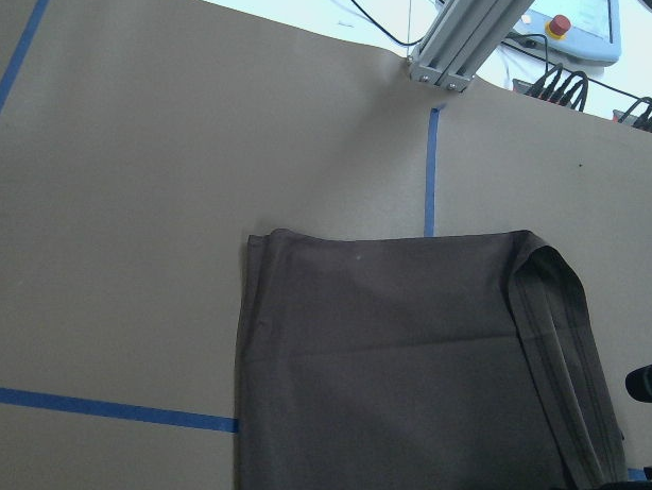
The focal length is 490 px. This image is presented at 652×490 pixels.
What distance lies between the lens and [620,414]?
470 millimetres

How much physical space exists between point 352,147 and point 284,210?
0.103 metres

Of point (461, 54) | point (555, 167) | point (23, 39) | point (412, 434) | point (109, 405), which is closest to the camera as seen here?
point (109, 405)

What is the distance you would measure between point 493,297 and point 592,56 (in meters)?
0.513

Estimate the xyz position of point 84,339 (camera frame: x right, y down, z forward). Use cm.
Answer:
(-18.2, 7.1, 37.0)

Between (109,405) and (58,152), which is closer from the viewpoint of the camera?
(109,405)

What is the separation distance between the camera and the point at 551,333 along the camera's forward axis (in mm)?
479

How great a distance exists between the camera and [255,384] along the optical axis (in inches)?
15.32

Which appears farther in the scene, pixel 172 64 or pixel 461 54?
pixel 461 54

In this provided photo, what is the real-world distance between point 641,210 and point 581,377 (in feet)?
0.751

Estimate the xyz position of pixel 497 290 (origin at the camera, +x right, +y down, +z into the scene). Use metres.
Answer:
(0.166, 0.044, 0.481)

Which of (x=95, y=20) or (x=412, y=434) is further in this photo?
(x=95, y=20)

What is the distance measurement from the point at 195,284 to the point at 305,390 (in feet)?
0.408

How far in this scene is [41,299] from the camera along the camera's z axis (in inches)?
14.63

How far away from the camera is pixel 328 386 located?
0.404 m

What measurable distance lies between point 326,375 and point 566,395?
0.754 feet

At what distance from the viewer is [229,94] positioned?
0.479 meters

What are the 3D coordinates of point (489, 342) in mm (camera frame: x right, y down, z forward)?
(151, 90, 458)

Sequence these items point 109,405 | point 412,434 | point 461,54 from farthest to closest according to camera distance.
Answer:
point 461,54
point 412,434
point 109,405

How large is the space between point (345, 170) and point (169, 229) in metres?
0.176

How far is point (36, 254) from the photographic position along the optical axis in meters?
0.382

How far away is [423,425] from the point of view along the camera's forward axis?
414mm

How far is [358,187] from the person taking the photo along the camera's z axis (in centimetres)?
48.1
